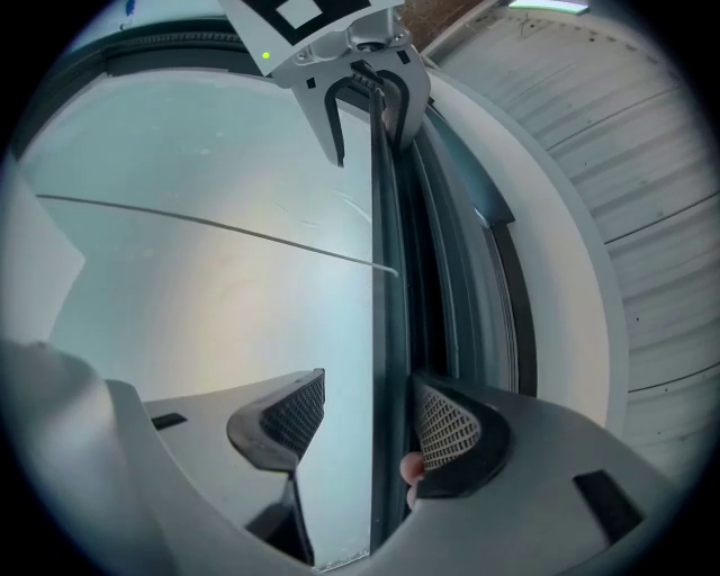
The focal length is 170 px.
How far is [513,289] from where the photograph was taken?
1.852 feet

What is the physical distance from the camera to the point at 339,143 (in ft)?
0.442

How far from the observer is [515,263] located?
1.917ft

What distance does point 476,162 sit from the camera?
15.55 inches

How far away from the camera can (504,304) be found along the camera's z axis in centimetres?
55.9

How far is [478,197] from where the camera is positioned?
1.708 ft

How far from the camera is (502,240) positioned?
635 millimetres

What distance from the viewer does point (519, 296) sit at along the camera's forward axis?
54.7 centimetres

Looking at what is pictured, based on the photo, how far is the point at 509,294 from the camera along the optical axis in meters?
0.568
